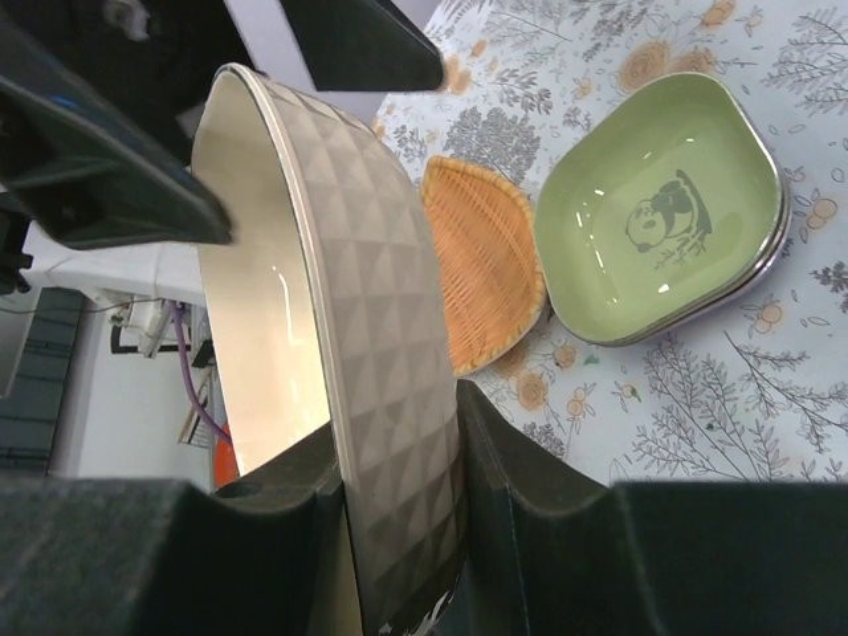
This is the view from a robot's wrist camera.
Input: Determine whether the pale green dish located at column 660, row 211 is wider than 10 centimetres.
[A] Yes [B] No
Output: [A]
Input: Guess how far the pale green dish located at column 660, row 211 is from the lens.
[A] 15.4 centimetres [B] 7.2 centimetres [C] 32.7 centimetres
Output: [C]
